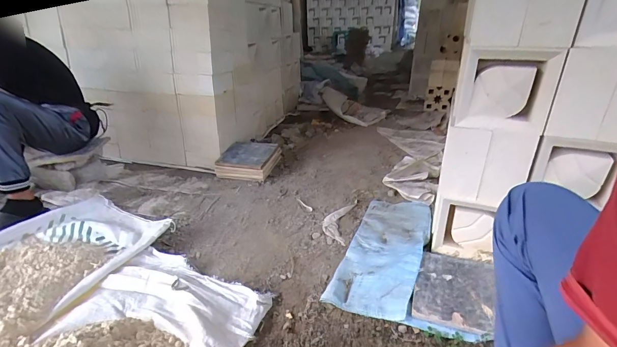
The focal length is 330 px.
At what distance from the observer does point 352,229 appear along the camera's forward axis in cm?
120.7

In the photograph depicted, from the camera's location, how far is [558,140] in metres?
0.846

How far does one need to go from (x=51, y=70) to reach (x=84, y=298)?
0.925 meters

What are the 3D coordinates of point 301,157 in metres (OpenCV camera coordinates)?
(-0.039, -0.089, 1.907)

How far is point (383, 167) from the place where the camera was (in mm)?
1737

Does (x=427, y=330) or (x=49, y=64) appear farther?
(x=49, y=64)

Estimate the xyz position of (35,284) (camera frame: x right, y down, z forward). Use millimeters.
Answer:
(-702, 285, 855)

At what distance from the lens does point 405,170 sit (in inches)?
66.42

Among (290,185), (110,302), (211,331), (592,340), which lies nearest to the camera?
(592,340)

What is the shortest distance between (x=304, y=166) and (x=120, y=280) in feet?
3.465

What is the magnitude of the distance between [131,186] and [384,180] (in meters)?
1.159

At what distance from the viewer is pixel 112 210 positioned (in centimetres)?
124.3

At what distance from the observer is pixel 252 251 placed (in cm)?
110.7

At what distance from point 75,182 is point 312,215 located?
104.1cm

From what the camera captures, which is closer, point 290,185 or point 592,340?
point 592,340

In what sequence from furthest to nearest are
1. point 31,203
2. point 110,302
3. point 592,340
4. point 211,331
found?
point 31,203 → point 110,302 → point 211,331 → point 592,340

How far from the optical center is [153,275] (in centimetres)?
93.1

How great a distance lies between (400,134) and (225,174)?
133.9cm

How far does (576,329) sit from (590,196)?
0.581 m

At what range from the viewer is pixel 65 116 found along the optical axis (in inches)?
49.21

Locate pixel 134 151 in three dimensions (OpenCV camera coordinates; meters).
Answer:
(-0.857, -0.106, 1.636)

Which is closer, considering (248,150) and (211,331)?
(211,331)

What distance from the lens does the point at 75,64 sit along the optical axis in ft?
4.949
